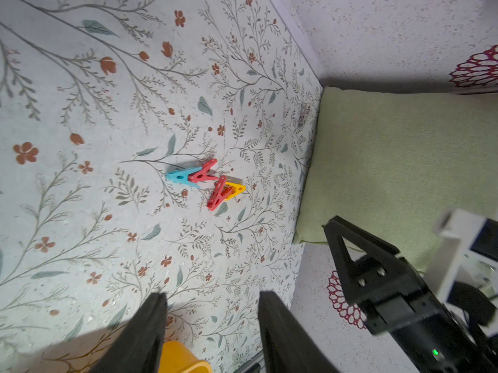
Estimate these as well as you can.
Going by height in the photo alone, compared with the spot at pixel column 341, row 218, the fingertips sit lower.
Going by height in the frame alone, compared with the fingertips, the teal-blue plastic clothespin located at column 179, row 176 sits higher.
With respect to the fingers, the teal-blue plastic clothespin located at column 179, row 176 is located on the left.
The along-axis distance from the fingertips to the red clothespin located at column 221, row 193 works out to 23.2 centimetres.
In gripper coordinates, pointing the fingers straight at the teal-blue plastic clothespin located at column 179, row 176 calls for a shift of 5.1 centimetres to the left and 2.9 centimetres down.
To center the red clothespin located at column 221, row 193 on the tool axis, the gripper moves 0.5 centimetres to the right and 7.5 centimetres down.
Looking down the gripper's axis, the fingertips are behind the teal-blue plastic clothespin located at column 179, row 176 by 19.2 centimetres.
